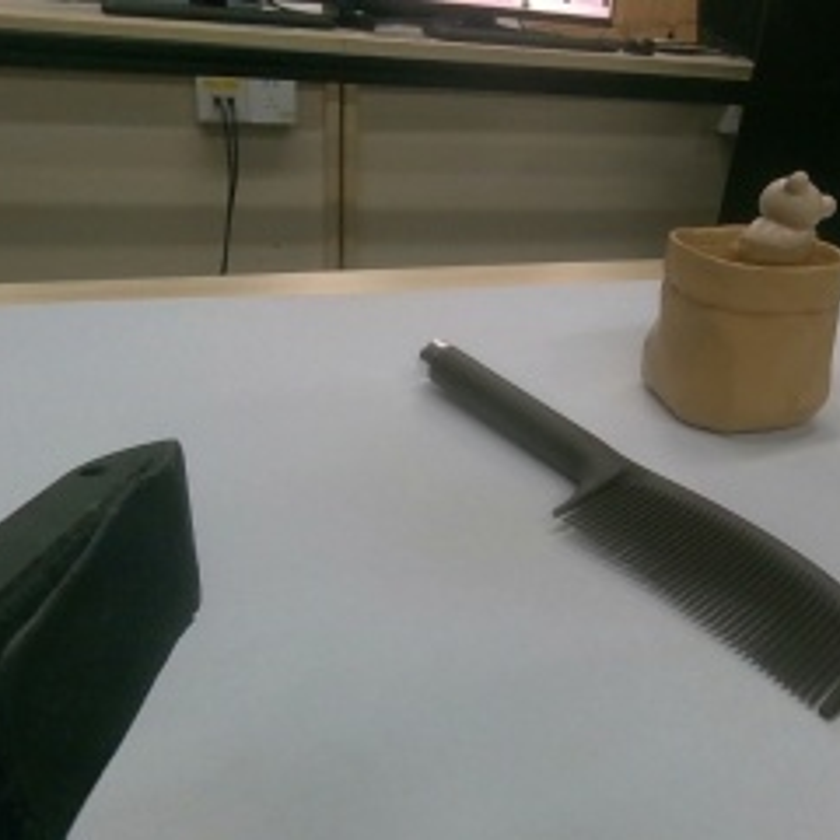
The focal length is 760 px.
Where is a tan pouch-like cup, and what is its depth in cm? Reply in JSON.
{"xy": [736, 348], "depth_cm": 31.6}
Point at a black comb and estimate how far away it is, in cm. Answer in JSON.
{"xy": [747, 586], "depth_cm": 24.3}
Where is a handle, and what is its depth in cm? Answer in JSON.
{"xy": [526, 421], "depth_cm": 30.8}
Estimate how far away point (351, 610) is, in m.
0.227
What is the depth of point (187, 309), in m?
0.405
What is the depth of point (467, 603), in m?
0.234
